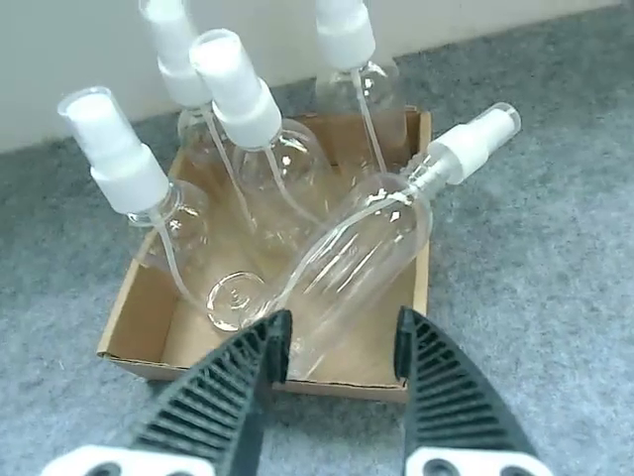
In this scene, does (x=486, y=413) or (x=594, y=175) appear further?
(x=594, y=175)

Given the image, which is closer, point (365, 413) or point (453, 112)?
point (365, 413)

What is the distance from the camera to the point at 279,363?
0.113 metres

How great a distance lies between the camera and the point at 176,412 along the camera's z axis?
86mm

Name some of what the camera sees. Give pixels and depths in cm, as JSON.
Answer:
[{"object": "pale wall", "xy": [60, 59], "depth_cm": 33.3}]

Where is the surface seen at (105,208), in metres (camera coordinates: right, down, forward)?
(-0.170, -0.023, 0.343)

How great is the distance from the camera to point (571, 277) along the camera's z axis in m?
0.228

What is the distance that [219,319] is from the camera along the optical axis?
262 millimetres

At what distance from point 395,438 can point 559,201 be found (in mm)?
157

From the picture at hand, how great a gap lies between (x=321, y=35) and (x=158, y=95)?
0.230 meters

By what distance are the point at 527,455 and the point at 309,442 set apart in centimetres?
15.8

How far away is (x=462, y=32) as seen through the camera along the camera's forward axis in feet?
1.117

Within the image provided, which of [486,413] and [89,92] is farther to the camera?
[89,92]

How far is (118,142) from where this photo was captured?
6.21 inches

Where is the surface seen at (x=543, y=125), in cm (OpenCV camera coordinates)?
(13.6, -7.1, 28.3)

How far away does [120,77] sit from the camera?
351 millimetres

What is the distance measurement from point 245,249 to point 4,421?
0.173m

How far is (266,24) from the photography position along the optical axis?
12.81 inches
